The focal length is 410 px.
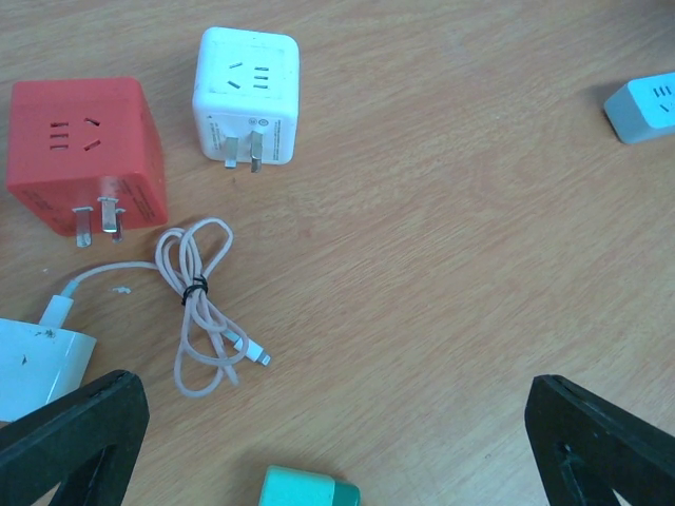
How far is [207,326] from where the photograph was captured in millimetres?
196

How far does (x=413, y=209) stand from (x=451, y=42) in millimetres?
167

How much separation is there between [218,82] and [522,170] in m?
0.222

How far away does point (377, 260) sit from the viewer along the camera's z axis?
0.853 feet

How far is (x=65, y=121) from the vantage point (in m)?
0.194

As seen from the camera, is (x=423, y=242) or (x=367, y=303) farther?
(x=423, y=242)

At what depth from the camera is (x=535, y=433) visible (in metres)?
0.090

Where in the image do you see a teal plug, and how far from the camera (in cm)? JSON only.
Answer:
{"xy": [308, 488], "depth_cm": 18.5}

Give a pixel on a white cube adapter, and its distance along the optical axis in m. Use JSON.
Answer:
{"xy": [246, 95], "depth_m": 0.220}

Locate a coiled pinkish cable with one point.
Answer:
(200, 306)

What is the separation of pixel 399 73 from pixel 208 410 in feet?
0.894

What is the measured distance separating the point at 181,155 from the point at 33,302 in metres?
0.118

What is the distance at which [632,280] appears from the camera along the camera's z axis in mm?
286

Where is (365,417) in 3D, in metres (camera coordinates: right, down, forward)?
(0.017, 0.092, 0.224)

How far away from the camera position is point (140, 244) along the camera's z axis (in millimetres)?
239

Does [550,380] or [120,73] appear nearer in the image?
[550,380]

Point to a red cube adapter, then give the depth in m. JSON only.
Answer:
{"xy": [84, 148], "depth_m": 0.192}

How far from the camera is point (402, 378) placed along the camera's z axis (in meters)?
0.235

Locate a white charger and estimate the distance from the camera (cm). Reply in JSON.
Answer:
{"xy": [37, 364], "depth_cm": 18.3}

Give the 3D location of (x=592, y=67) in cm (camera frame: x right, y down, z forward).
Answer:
(22.8, -16.1, 36.1)

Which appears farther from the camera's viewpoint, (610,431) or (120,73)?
(120,73)

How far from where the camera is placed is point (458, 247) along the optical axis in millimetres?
273
